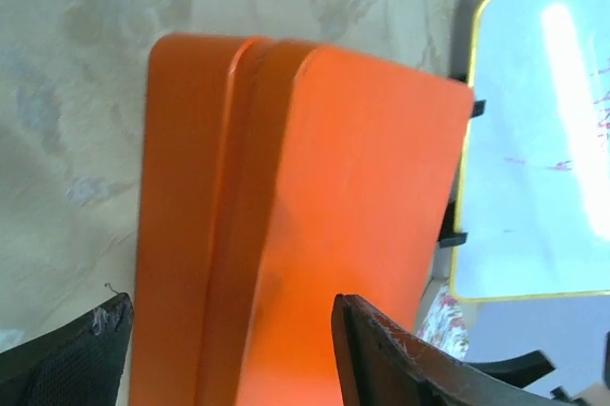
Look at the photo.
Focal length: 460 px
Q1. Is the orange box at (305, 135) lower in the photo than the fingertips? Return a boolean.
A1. False

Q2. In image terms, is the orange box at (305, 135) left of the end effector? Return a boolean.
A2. False

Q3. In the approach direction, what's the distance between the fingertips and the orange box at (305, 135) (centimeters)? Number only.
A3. 4.9

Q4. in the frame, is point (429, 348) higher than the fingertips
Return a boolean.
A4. False

